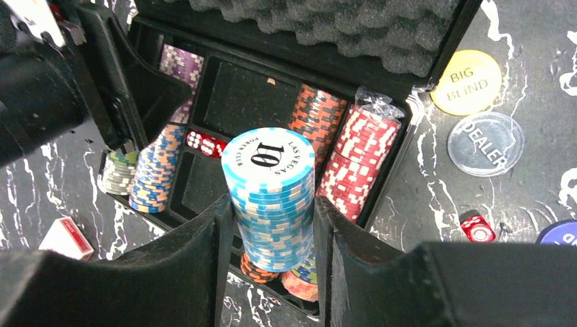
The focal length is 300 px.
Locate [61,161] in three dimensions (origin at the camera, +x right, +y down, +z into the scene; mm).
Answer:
(-323, -7, 413)

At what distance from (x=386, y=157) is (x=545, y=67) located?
0.13 meters

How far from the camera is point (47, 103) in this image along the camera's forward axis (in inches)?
6.58

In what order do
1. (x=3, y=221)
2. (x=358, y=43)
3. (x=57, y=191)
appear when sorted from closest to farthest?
1. (x=358, y=43)
2. (x=57, y=191)
3. (x=3, y=221)

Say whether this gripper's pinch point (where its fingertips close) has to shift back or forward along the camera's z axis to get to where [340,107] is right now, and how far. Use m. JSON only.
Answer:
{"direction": "forward", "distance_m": 0.079}

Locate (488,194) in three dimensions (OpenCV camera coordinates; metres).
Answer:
(0.157, 0.022, 0.231)

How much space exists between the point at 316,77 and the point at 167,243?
0.586 feet

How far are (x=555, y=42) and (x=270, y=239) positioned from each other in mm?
240

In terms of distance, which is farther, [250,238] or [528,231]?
[528,231]

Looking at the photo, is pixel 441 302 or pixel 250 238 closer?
pixel 441 302

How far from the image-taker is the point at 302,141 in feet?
0.43

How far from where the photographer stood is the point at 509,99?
0.715 ft

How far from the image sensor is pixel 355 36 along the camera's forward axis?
7.88 inches

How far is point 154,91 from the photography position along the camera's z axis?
0.23 metres

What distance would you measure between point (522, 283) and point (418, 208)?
23.6 cm

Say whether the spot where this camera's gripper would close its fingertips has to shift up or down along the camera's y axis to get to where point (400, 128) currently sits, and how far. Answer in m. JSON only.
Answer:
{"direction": "up", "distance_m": 0.046}

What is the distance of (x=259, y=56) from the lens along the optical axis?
243 mm

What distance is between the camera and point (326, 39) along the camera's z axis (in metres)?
0.21

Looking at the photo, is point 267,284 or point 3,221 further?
point 3,221

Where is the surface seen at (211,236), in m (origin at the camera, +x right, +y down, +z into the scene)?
(-0.027, 0.024, 0.103)

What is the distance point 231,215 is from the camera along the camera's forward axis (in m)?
0.14

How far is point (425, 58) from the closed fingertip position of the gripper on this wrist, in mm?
127

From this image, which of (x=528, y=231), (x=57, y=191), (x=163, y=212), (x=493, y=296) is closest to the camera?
(x=493, y=296)

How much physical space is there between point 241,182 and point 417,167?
7.20 inches

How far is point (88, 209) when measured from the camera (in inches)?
15.96

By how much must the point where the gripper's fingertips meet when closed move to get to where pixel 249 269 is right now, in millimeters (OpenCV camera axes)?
(-29, 76, 120)

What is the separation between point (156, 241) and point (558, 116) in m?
0.27
